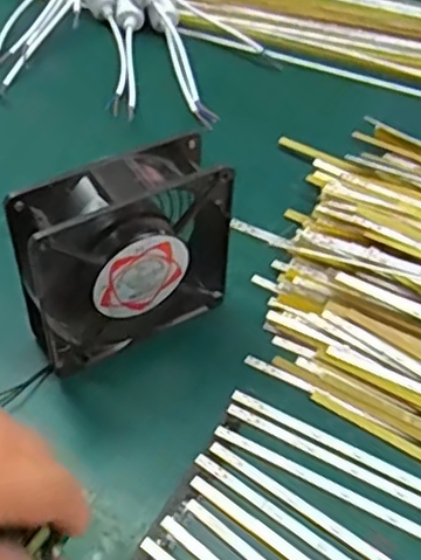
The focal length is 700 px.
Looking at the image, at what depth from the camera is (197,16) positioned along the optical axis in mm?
704

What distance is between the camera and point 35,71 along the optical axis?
0.637 metres

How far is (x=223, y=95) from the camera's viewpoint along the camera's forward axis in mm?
627

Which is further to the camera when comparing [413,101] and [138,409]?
[413,101]

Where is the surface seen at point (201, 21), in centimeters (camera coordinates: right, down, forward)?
(-0.9, -26.3, 70.2)

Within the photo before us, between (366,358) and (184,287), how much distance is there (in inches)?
4.63

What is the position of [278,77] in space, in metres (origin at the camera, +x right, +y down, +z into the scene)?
(0.063, -0.187, 0.647)

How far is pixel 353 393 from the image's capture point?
1.395 feet

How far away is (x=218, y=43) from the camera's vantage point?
68.2 cm

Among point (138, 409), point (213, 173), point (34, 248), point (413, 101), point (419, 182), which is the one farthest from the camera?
point (413, 101)

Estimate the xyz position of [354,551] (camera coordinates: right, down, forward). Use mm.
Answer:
(72, 135, 366)

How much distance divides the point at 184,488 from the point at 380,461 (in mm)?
110

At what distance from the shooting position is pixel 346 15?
70.2 cm

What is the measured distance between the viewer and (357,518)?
0.377 metres

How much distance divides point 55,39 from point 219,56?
6.22 inches

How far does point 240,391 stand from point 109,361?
8.2 cm

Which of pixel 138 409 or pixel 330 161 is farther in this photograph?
pixel 330 161

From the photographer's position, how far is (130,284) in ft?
1.305

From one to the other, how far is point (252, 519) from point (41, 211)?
19.4 centimetres

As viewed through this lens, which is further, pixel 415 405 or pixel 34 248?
pixel 415 405

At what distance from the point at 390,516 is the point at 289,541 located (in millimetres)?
55

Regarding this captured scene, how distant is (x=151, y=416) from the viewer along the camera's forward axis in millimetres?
411

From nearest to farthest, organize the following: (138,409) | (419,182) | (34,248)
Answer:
(34,248), (138,409), (419,182)
